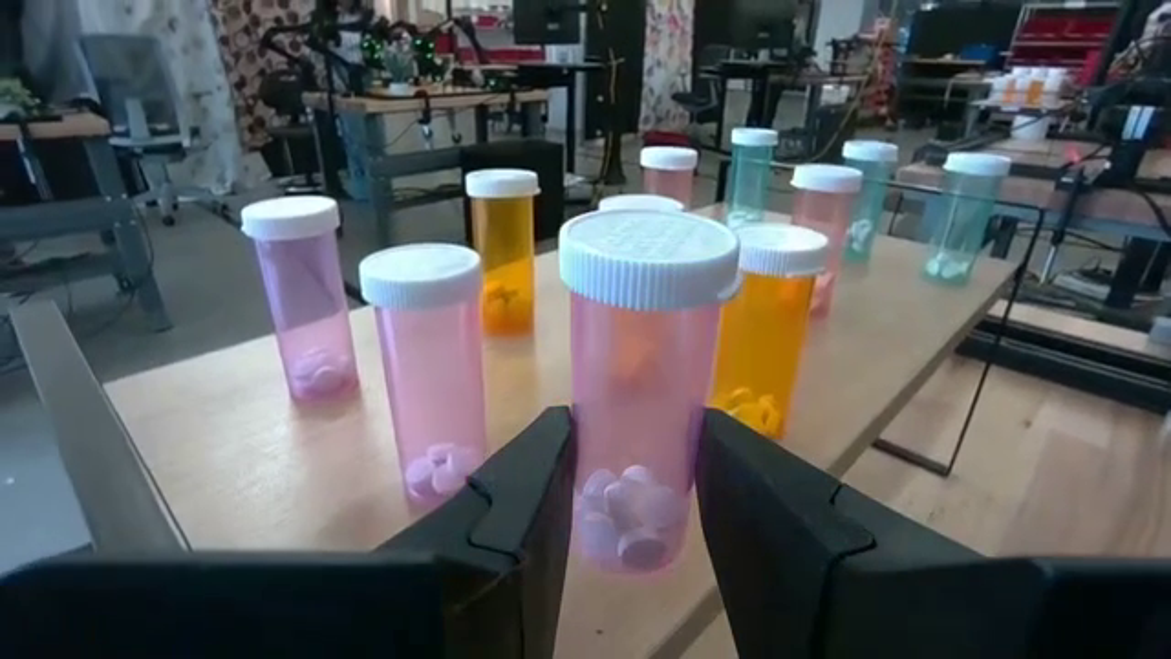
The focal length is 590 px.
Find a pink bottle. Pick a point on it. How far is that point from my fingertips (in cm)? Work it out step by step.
Where the fingertips would meet: at (644, 438), depth ≈ 11.0 cm
Pink bottle: at (648, 259), depth ≈ 8.2 cm
Ahead = object depth - fingertip depth = 8.2 - 11.0 = -2.8 cm
Right of the fingertips ≈ -0.2 cm
Down from the fingertips ≈ -2.9 cm
Distance = √(ahead² + right² + down²) = √((-2.8)² + (-0.2)² + (-2.9)²) = 4.0 cm
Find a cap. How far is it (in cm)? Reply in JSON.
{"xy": [290, 218], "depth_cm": 16.7}
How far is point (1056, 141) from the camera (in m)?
1.583
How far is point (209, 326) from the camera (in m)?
2.422
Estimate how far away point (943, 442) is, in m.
0.425
